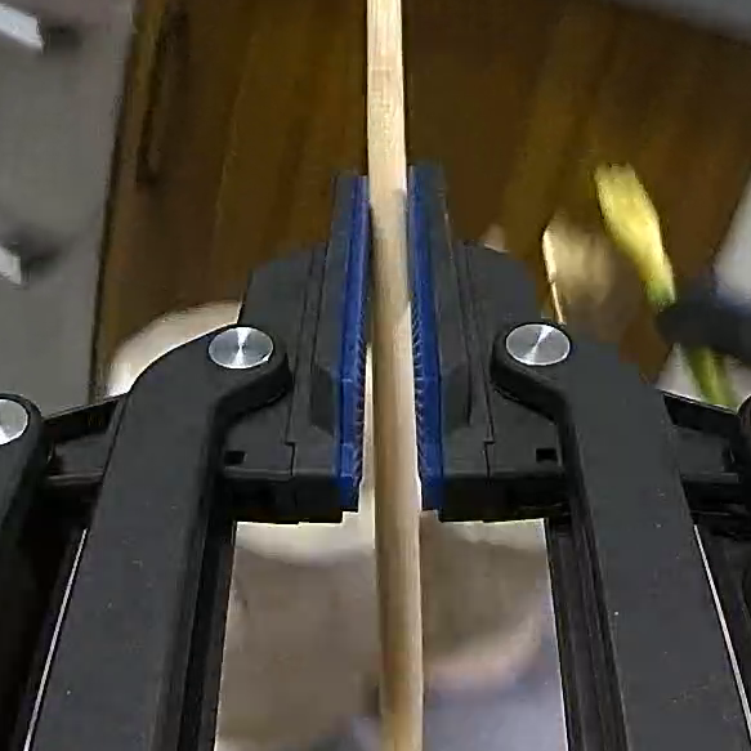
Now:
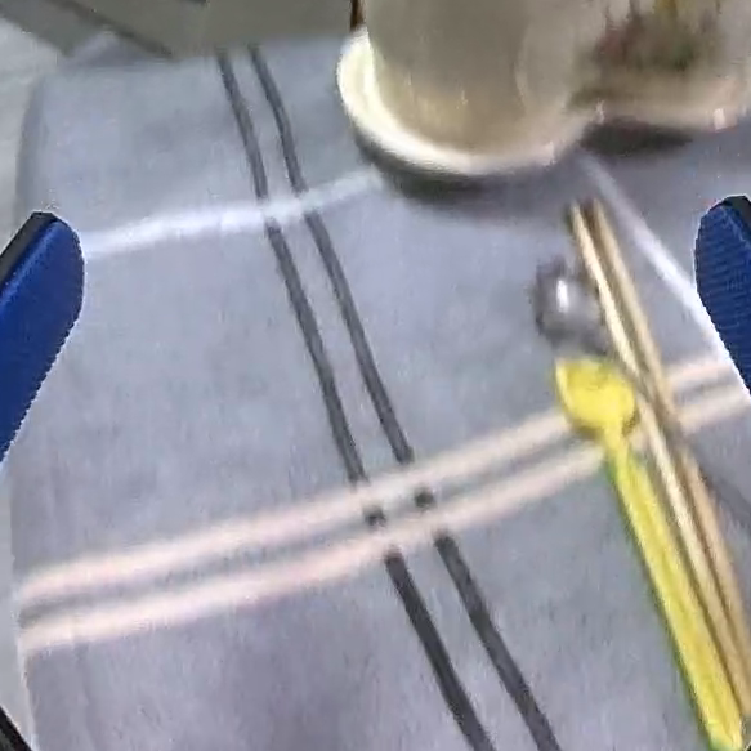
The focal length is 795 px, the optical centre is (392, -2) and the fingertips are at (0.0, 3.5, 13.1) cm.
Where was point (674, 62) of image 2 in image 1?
[449, 635]
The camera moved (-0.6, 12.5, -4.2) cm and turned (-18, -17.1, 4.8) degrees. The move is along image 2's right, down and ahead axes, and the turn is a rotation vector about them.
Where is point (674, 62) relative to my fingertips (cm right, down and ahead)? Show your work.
Same point in image 1: (449, 635)
Lens distortion: too large to triangulate
Depth: about 28.8 cm
Right of the camera: about 10.7 cm
Down from the camera: about 2.4 cm
From the fingertips = (right, down, depth) - fingertips = (10.7, 2.4, 28.8) - (0.0, 3.5, 13.1) = (10.7, -1.1, 15.7) cm
Would closing now pinch that exact spot? no
